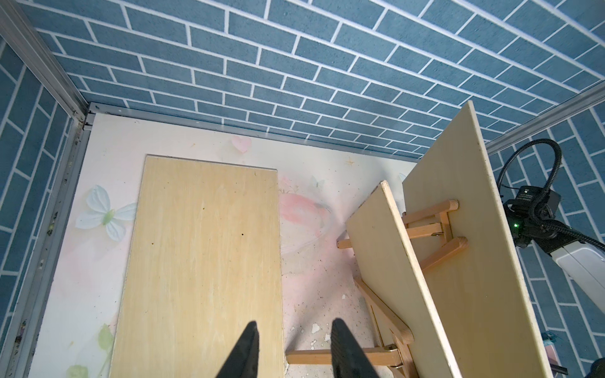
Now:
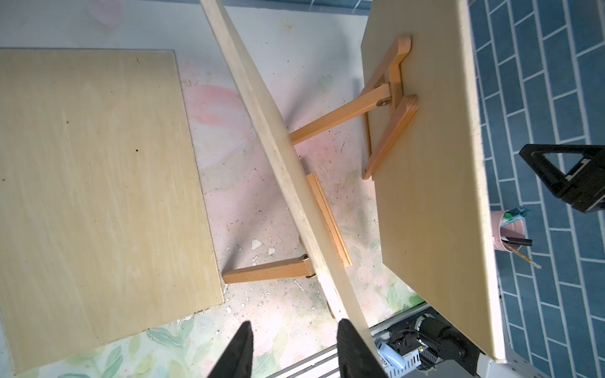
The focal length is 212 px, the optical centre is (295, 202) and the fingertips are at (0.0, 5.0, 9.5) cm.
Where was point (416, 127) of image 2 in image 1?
[466, 258]
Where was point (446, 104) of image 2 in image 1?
[492, 252]
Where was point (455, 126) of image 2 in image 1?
[502, 269]
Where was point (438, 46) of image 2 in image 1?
[481, 217]
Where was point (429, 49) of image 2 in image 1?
[474, 213]
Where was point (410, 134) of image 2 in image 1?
[460, 261]
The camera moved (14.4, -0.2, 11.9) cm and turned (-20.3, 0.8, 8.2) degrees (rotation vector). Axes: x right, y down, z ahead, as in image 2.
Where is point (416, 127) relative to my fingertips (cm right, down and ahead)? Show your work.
In image 1: (466, 258)
Lens distortion: small
Corrected for the turn = (466, 258) rotated by (20.3, -0.8, -8.2) degrees = (460, 157)
Shift in x = 460 − 416 = 44 px
Pixels from centre = 460 − 295 = 165 px
Depth = (focal length × move right − pixels from centre × move ahead) ÷ shift = (212 × 14.4 − 165 × 11.9) ÷ 44 = (3052.8 − 1963.5) ÷ 44 = 1089.3 ÷ 44 = 24.8 cm
Right of the camera ≈ 14.2 cm
Down from the camera ≈ -8.2 cm
From the fingertips = (right, down, depth) − fingertips = (14.2, -8.2, 24.8) − (0.0, 5.0, 9.5) = (14.2, -13.2, 15.3) cm
If I closed now, would that point be between the fingertips? no
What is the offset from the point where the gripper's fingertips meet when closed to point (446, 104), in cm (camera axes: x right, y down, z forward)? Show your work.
In image 1: (492, 252)
Lens distortion: small, but non-square pixels can throw off triangulation
Depth by eye ≈ 19.4 cm
Right of the camera ≈ 13.9 cm
Down from the camera ≈ -8.5 cm
From the fingertips = (right, down, depth) − fingertips = (13.9, -8.5, 19.4) − (0.0, 5.0, 9.5) = (13.9, -13.5, 9.9) cm
If I closed now, would that point be between the fingertips? no
